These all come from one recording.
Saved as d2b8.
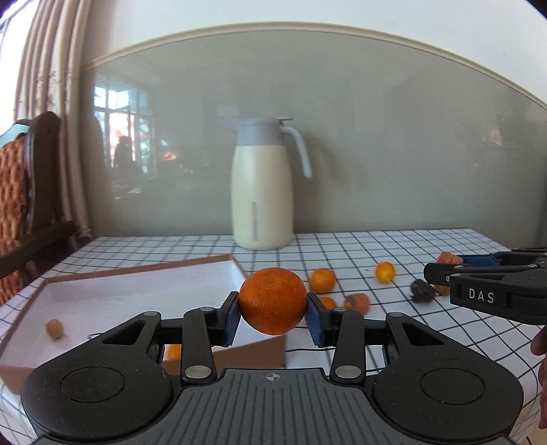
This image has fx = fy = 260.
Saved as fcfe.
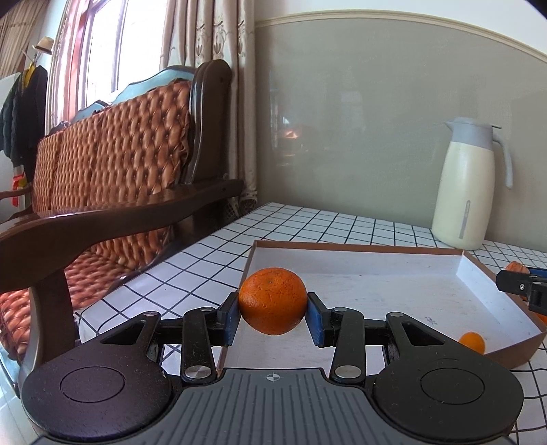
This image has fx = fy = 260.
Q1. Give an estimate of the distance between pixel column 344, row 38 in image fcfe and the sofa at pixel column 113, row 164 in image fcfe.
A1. Best guess: 77.6 cm.

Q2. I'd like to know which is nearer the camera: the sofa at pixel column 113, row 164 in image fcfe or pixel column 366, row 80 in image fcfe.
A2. Pixel column 366, row 80 in image fcfe is nearer.

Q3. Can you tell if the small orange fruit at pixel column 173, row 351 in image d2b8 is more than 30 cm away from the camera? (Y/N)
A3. N

